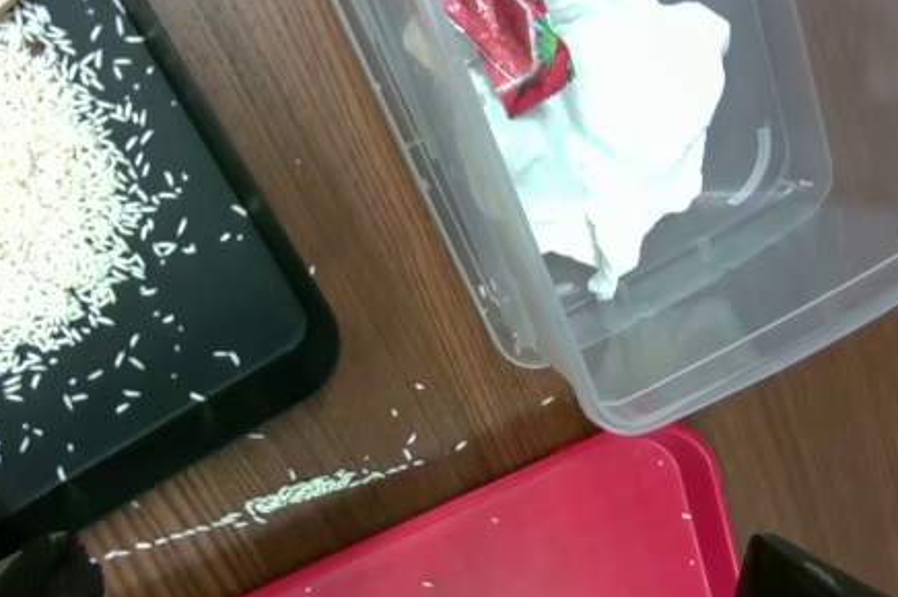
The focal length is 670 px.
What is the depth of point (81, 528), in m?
0.274
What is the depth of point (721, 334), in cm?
25.1
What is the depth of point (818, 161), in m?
0.321
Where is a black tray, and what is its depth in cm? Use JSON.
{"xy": [235, 332], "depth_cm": 28.7}
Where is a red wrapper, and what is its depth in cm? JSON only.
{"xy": [501, 25], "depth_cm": 24.5}
